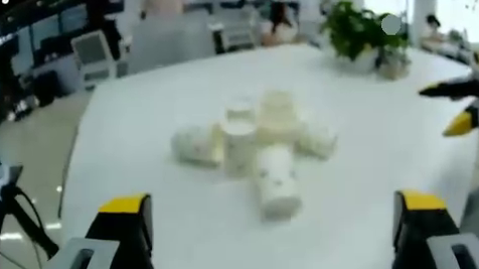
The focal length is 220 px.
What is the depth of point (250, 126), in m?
0.336
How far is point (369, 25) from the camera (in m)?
0.725
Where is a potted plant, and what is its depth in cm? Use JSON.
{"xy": [355, 32], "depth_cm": 75.1}
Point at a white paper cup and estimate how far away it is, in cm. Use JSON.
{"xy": [279, 194], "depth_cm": 24.9}
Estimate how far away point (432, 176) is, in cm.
30.0
